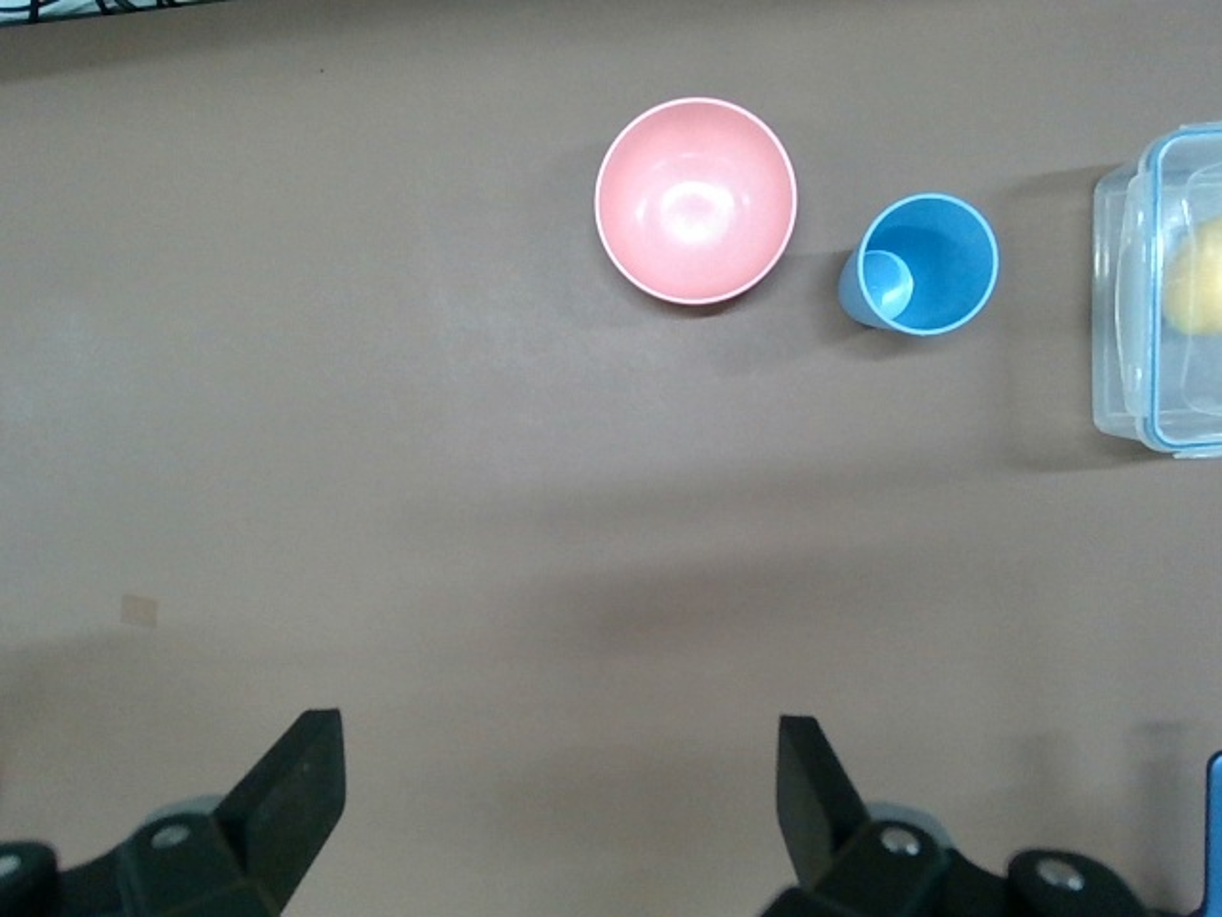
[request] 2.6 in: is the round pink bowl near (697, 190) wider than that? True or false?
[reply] true
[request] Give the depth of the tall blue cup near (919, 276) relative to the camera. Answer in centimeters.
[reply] about 52.8 cm
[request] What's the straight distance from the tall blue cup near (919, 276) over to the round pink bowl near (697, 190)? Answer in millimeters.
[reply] about 171 mm
